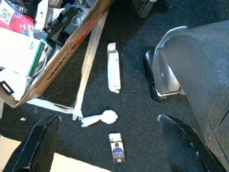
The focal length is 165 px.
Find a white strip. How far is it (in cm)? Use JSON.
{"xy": [91, 57], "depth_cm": 60.5}
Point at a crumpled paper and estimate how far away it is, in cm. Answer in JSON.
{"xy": [99, 119], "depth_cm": 62.9}
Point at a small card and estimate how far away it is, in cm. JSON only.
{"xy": [117, 147], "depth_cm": 64.3}
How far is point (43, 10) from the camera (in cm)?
47.2
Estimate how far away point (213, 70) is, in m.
0.12
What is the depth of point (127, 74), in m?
0.61
